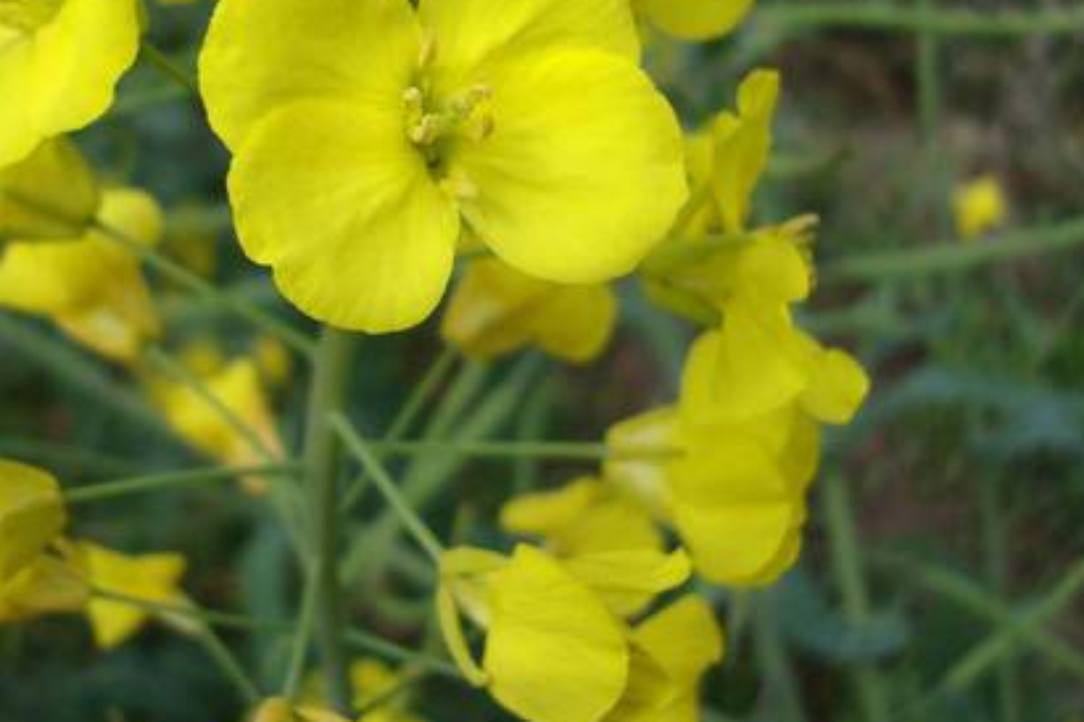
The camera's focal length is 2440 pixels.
What's the range from the camera to the yellow flower @ 439,119? Reply in plain English.
Its depth is about 115mm.

